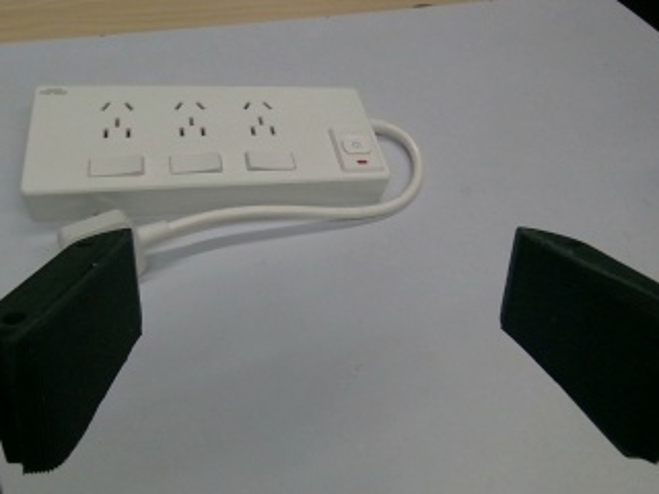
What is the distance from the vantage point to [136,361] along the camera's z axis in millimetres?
213

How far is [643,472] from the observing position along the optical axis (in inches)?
9.72

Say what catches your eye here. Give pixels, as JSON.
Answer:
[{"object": "white plug", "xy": [95, 227]}]

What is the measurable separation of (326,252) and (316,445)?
4.34 inches

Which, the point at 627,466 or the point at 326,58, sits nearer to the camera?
the point at 627,466

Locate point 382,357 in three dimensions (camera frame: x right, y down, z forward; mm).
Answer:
(28, 60, 245)

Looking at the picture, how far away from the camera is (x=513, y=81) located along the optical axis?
1.388 ft

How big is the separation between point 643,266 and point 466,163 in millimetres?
141

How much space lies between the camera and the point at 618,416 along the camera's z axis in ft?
0.260

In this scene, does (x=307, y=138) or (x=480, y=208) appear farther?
(x=480, y=208)

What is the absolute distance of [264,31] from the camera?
37.8 centimetres

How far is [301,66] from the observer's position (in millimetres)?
363

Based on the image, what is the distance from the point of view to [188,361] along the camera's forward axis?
219 mm

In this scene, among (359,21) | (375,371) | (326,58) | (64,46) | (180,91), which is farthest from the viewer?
(359,21)

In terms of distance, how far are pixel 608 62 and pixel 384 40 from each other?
9.86 inches

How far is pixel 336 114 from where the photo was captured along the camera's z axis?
1.004 ft

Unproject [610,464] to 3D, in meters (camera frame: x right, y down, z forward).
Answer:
(0.146, 0.114, 0.245)

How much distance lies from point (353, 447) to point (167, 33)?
33.1 centimetres
